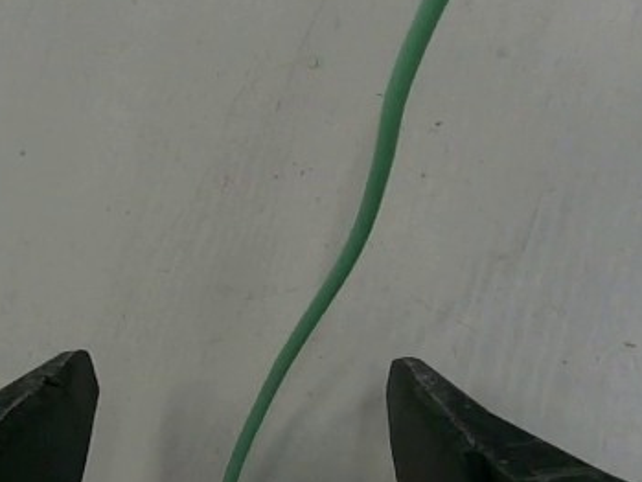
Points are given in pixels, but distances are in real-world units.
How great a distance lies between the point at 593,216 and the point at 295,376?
3.11 inches

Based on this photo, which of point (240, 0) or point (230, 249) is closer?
point (230, 249)

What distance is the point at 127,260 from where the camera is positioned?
19.6 centimetres

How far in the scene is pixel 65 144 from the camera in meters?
0.21

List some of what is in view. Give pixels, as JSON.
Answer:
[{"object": "cable", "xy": [374, 194]}]

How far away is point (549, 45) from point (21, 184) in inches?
5.95

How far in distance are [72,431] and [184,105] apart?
0.345 feet

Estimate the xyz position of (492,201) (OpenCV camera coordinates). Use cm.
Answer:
(4.1, -0.9, 17.8)

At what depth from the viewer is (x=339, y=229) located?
18.4cm

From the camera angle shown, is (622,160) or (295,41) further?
(295,41)

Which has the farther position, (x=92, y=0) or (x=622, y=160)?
(x=92, y=0)

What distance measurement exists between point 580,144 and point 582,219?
1.9cm

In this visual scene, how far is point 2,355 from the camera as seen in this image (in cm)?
19.6

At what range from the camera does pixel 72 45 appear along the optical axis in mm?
222

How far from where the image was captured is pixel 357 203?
18.5cm

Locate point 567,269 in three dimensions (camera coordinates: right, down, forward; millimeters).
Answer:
(56, 7, 169)

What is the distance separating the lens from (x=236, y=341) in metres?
0.18

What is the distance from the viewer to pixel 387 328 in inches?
6.87
